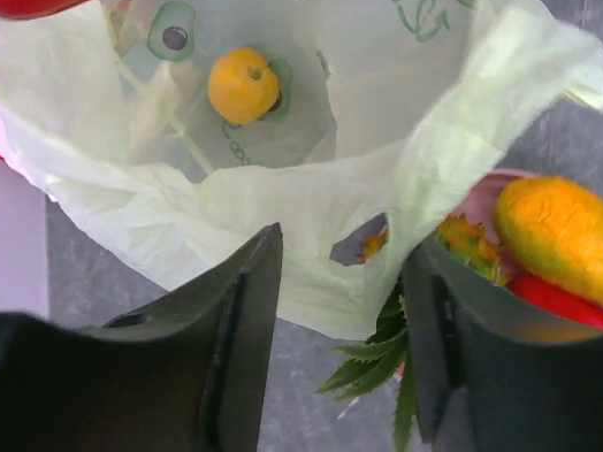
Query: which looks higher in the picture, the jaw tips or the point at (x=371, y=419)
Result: the jaw tips
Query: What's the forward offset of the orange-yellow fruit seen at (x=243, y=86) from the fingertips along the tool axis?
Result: approx. 22.3 cm
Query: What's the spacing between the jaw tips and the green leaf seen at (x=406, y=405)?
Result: approx. 11.0 cm
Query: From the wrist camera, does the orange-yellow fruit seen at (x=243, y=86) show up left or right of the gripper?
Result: left
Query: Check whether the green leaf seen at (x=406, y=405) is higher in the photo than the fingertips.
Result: no
